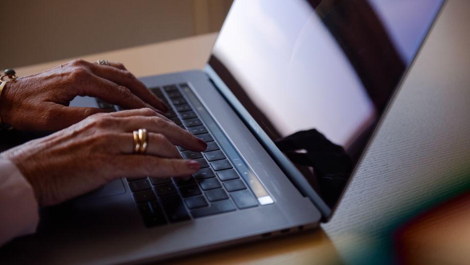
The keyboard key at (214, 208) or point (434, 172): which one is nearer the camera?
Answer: keyboard key at (214, 208)
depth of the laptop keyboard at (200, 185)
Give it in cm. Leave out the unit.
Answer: 46.1
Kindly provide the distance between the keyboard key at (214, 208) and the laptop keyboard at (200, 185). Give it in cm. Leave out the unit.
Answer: 3.6
